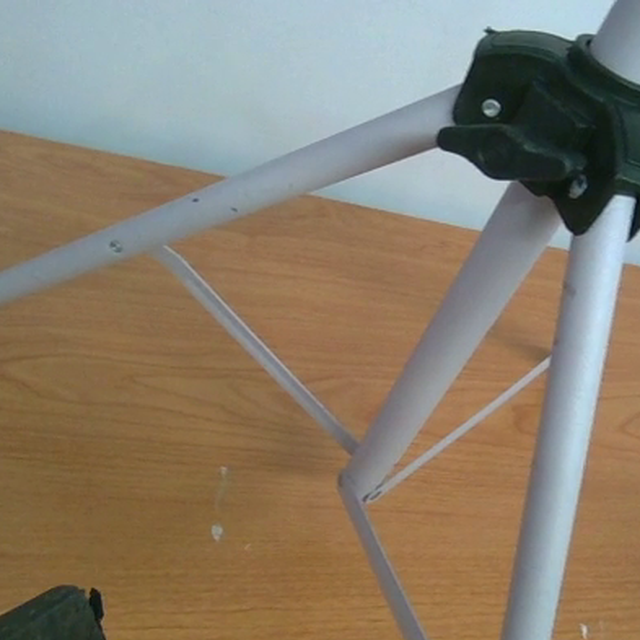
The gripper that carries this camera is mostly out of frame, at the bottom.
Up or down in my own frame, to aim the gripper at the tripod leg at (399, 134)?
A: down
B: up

B

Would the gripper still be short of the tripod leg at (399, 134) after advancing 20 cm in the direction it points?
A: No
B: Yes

A

